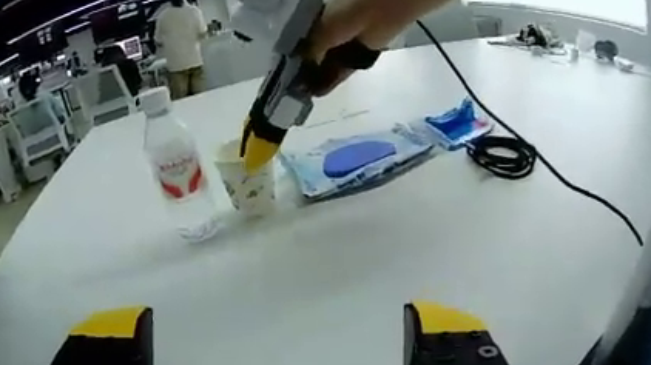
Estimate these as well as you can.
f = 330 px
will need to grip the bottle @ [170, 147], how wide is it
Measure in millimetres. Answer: 52
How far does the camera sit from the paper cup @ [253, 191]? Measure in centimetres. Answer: 36.9
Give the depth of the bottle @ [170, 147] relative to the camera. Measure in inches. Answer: 12.4
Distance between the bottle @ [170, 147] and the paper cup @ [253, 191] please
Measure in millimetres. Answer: 109
